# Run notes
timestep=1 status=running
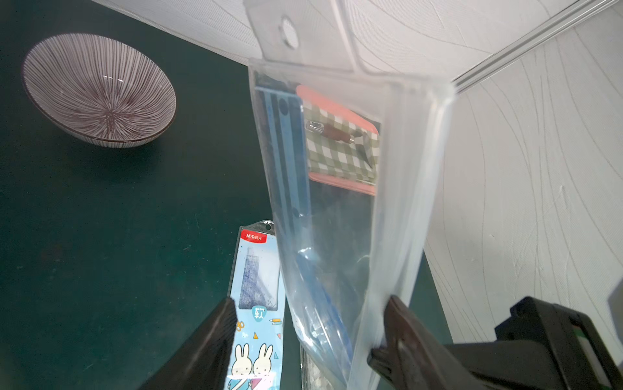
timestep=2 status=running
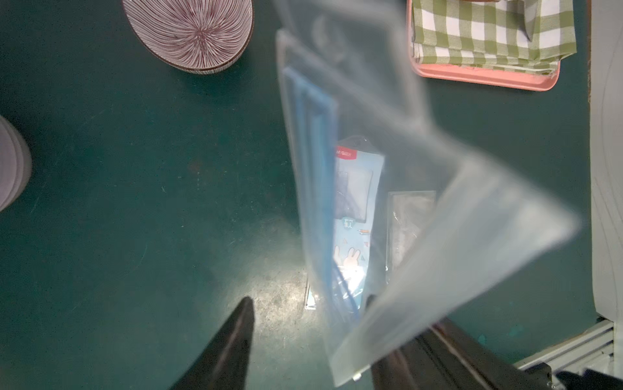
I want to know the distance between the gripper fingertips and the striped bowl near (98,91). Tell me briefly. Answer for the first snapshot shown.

It measures 30.8 cm.

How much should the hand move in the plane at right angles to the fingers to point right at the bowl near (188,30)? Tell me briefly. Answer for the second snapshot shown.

You'd go 12.4 cm left and 12.2 cm up.

